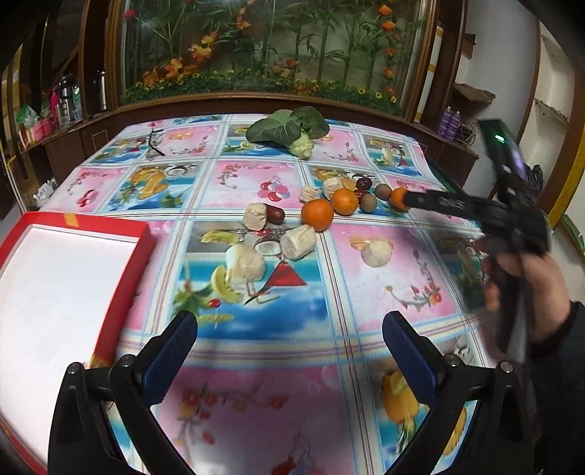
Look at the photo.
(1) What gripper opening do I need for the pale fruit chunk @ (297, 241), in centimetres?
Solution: 3.1 cm
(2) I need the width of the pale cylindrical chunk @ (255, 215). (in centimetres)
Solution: 2.1 cm
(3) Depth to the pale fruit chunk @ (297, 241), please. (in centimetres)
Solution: 18.1 cm
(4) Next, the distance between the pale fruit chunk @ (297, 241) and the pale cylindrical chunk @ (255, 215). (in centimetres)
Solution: 4.9 cm
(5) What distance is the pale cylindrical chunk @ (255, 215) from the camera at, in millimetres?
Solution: 201 mm
